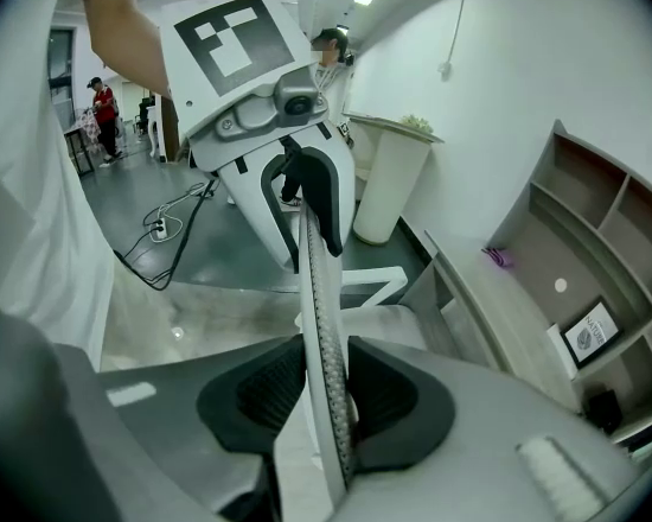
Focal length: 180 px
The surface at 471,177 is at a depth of 76.8 cm.
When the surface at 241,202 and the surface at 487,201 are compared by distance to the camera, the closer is the surface at 241,202.
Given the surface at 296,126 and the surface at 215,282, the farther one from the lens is the surface at 215,282.
